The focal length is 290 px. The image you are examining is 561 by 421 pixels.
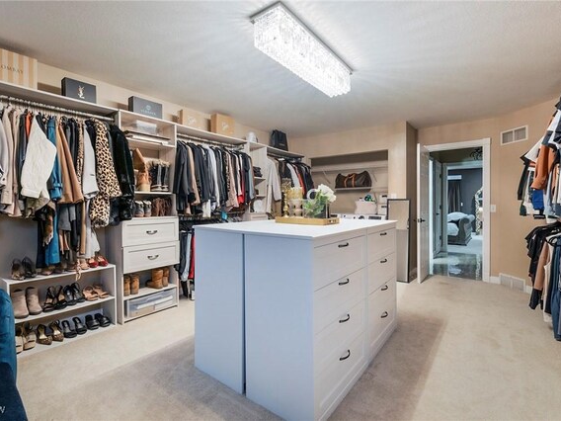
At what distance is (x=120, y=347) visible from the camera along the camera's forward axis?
2245 mm

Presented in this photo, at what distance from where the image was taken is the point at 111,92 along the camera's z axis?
9.48 feet

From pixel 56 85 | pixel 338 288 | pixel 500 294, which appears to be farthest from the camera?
pixel 500 294

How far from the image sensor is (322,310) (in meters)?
1.50

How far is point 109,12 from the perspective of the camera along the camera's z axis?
1798 mm

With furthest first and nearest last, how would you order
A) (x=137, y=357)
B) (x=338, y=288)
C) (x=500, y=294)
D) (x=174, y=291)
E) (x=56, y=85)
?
(x=500, y=294) > (x=174, y=291) > (x=56, y=85) > (x=137, y=357) > (x=338, y=288)

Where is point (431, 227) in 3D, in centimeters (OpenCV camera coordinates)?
(274, 32, 547)

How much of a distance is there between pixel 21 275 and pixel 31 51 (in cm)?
176

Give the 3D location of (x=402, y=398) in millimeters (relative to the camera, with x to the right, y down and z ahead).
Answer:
(692, 1073, 1698)

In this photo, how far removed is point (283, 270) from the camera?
1512 millimetres

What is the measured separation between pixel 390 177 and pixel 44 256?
4.32 m

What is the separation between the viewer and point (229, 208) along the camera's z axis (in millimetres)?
3691

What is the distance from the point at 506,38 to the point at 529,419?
2.42 meters

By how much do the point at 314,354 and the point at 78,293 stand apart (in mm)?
2282

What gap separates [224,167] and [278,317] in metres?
2.42

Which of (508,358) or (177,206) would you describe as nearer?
(508,358)

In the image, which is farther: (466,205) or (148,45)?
(466,205)

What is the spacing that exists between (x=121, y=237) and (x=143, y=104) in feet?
4.45

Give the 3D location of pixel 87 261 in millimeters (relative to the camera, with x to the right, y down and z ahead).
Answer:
(-1754, 461, 2559)

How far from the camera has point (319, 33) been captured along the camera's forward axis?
208 cm

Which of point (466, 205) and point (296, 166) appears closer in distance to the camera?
point (296, 166)

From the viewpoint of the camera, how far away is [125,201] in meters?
2.59

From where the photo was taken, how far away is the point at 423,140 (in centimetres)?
483
